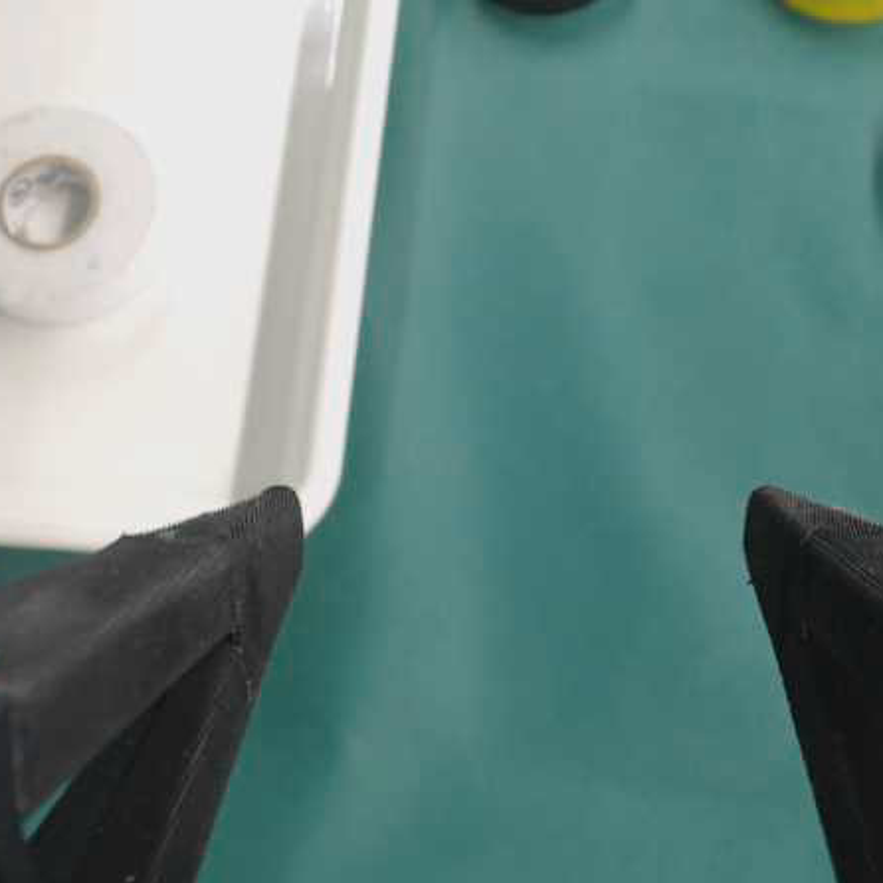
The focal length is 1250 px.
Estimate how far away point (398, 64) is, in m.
0.479
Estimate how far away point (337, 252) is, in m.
0.411
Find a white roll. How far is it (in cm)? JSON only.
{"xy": [46, 208], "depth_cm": 45.2}
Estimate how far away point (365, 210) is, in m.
0.418
